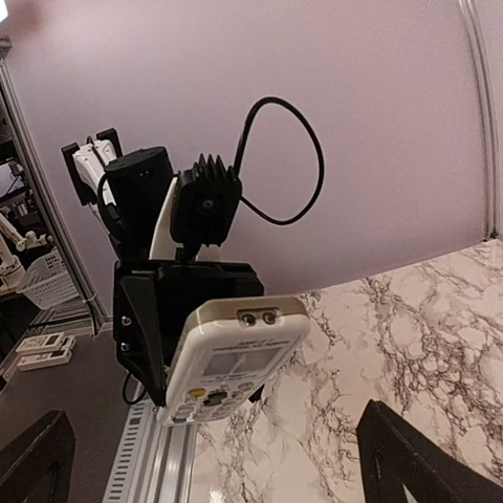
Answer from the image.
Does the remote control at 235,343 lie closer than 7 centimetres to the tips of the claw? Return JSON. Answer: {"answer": true}
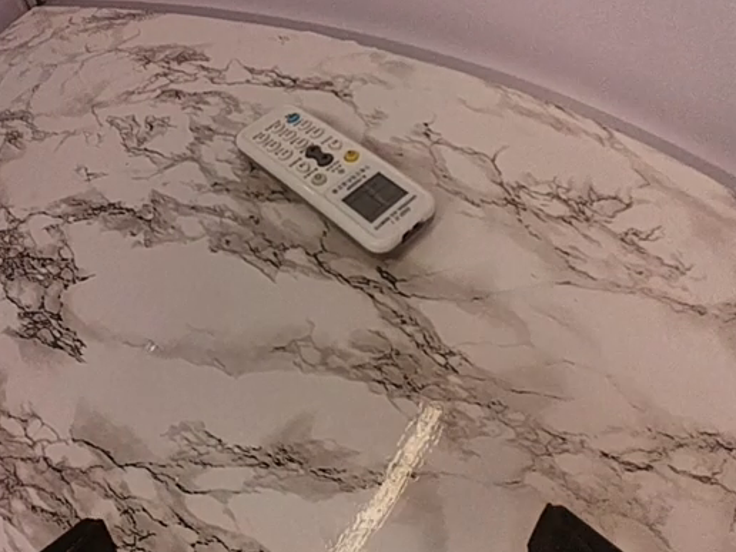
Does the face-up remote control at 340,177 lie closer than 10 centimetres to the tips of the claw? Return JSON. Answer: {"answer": false}
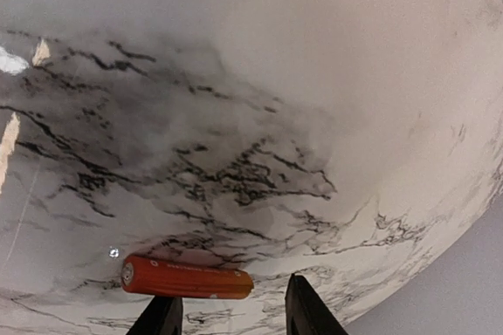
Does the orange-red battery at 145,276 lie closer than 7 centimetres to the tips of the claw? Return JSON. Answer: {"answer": true}
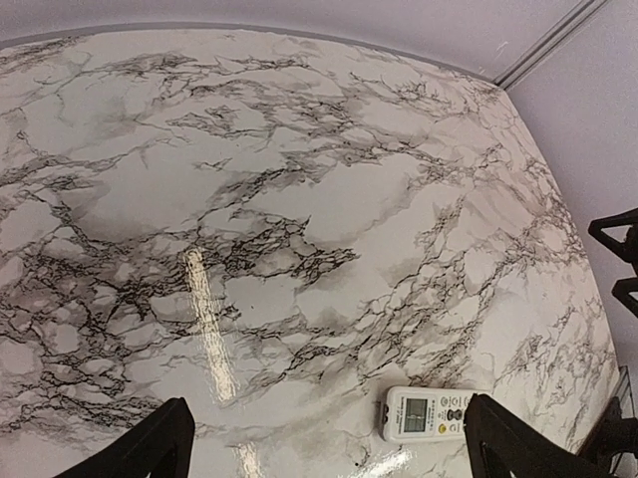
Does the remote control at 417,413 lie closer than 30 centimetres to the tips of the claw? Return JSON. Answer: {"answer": true}
